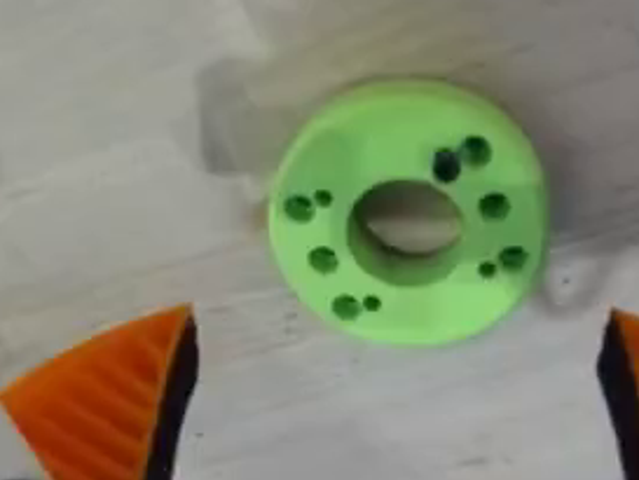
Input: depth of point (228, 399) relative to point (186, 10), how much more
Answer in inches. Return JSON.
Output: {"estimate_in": 3.0}
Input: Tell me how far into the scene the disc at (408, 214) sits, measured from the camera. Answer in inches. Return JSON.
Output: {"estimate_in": 11.0}
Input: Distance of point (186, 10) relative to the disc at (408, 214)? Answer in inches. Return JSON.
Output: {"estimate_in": 3.7}
